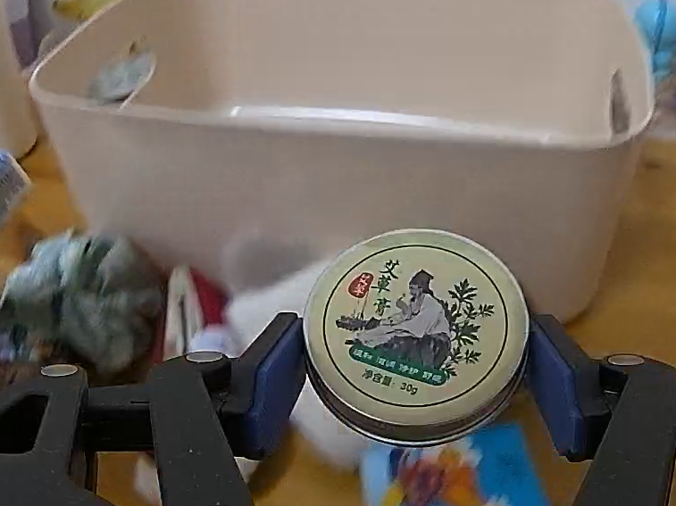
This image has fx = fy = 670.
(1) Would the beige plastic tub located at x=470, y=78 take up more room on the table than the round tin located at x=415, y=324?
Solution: yes
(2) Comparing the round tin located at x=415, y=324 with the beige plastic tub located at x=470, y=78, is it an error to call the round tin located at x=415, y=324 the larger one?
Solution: yes
